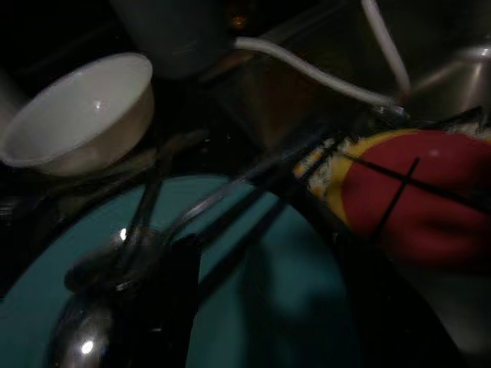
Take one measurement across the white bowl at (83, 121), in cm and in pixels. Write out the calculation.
True size ~ 13.5 cm
Endpoints: (10, 166), (150, 82)
Apparent size = sqrt((150 - 10)**2 + (166 - 82)**2) = 163 px
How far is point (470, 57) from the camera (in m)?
0.500
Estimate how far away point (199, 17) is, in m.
0.334
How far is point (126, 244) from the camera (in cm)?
20.9
